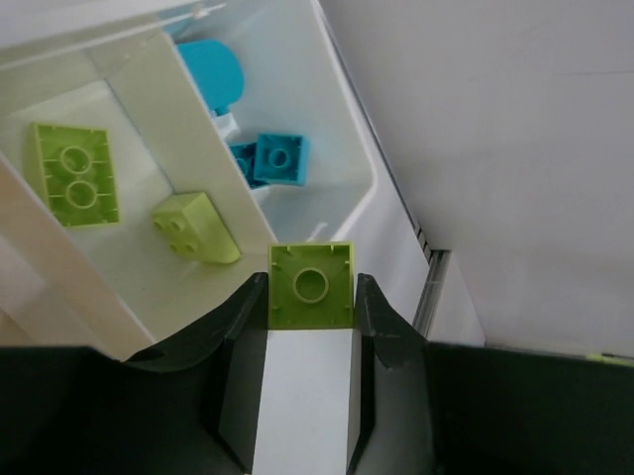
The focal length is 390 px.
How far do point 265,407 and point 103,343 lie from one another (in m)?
0.17

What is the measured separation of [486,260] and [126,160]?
571 mm

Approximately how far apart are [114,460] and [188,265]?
22.7 centimetres

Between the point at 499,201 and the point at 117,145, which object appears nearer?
the point at 117,145

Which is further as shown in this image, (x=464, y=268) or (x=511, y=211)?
(x=464, y=268)

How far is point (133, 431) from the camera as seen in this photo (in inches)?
1.19

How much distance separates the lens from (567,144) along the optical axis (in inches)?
17.38

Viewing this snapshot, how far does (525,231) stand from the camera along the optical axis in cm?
55.7

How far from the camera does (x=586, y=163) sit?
1.473 ft

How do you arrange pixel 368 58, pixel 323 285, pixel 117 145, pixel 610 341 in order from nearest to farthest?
pixel 323 285 < pixel 117 145 < pixel 368 58 < pixel 610 341

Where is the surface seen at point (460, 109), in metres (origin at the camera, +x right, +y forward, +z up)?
(0.171, 0.462, 0.157)

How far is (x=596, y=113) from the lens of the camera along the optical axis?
40.6 cm

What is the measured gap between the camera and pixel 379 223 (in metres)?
0.47

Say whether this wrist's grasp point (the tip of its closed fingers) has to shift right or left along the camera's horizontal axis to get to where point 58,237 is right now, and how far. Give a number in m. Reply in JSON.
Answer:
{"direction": "left", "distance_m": 0.087}

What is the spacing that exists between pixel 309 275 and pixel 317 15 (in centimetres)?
16.2

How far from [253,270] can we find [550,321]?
64.8cm

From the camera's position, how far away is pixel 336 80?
9.41 inches

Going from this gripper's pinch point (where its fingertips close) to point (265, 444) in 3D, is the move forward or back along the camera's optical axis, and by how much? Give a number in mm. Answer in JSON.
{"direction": "back", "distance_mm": 80}

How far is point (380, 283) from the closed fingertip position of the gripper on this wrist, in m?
0.33

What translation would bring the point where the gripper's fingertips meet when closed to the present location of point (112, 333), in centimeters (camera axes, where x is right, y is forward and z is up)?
(-9.4, 4.0, -2.9)

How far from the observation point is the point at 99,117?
20.4cm

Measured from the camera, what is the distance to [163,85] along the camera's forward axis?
0.18m

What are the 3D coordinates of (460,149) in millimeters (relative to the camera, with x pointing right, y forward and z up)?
(185, 501, 118)

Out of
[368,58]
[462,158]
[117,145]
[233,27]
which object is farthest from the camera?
[462,158]

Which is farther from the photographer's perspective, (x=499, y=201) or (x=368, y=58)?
(x=499, y=201)

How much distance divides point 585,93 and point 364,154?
29.6cm

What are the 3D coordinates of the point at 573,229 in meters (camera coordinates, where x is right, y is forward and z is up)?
(0.347, 0.522, 0.016)
